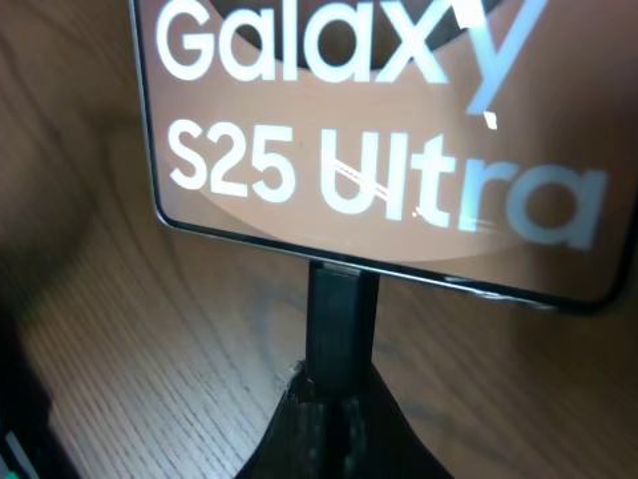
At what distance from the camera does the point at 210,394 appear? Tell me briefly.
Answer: 27.4 cm.
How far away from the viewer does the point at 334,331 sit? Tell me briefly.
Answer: It's roughly 7.4 cm from the lens.
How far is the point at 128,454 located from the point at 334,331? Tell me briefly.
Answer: Looks like 26.2 cm.
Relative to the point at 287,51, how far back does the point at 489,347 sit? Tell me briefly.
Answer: Just about 19.5 cm.
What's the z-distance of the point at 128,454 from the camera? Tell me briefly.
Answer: Somewhere near 27.2 cm.
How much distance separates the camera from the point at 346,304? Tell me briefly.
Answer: Depth: 7.2 cm.
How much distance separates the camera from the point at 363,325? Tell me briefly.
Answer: The point at 363,325 sits about 7.3 cm away.
